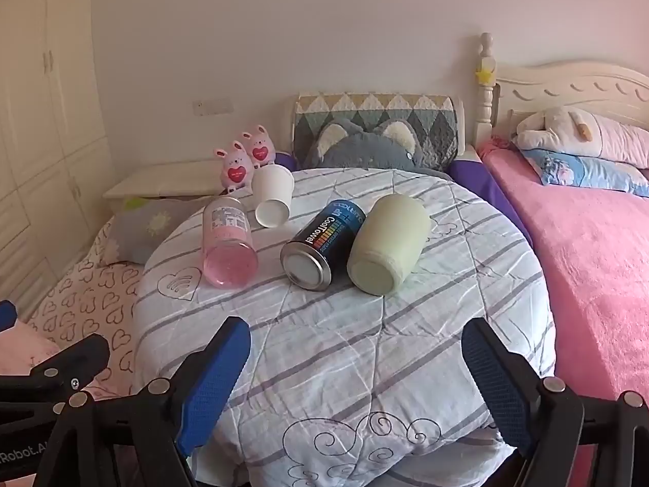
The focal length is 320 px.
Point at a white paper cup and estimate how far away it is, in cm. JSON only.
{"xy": [272, 182], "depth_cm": 46.8}
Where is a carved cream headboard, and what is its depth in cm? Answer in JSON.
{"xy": [566, 81], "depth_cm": 105.9}
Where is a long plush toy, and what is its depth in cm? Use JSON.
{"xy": [566, 129], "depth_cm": 98.5}
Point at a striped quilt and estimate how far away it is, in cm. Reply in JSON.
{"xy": [356, 399], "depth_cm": 23.1}
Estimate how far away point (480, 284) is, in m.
0.338
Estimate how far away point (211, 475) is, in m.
0.290
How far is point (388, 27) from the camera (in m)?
1.128
